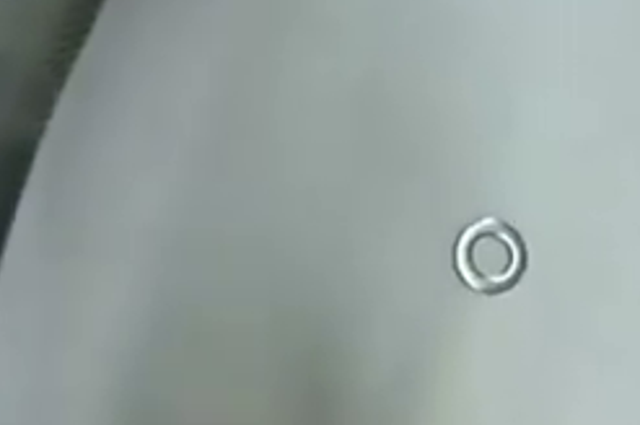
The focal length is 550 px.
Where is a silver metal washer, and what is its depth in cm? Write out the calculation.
Pixel: (488, 234)
Opposite edges: (491, 218), (491, 294)
Size in the image = 294 - 218 = 76 px
True size: about 2.0 cm
Depth = focal length * true size / size in the image = 550 * 2.0 / 76 = 14.5 cm
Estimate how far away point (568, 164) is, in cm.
14.2
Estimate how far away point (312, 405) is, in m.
0.13
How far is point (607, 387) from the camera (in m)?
0.13
